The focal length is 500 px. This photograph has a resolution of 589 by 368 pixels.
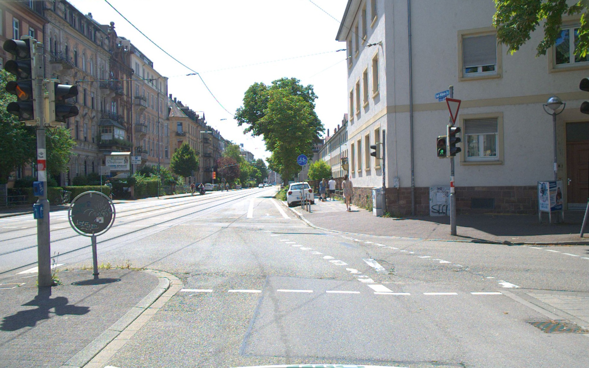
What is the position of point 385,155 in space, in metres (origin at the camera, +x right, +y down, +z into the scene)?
(3.38, -0.97, 19.52)

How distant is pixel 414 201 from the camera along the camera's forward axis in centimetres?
1904

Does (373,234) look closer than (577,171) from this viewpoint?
Yes

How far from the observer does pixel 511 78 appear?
1788cm

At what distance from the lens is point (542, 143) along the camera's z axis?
17.5 meters

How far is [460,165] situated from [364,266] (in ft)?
35.5

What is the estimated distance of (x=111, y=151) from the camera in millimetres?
57788

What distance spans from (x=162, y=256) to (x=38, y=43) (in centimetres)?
464

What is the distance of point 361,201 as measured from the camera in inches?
1004

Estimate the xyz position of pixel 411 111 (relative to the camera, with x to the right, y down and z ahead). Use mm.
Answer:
(4321, -2551, 19055)

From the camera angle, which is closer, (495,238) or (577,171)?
(495,238)

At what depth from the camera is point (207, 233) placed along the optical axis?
14.7 m

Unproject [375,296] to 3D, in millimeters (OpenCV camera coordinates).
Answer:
(1052, 1508, 6807)

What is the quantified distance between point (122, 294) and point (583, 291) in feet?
20.8

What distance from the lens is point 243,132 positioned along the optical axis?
61425 mm

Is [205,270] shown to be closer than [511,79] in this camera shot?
Yes

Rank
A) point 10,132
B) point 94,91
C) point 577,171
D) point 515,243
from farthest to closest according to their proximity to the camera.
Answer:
point 94,91
point 10,132
point 577,171
point 515,243

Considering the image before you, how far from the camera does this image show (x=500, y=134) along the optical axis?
1805 centimetres

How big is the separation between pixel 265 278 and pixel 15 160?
29891 mm

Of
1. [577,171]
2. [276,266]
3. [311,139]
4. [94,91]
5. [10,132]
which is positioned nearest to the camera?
[276,266]

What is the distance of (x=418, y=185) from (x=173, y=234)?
31.3 feet

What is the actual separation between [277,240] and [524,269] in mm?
6363

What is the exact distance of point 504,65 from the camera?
18.0 m
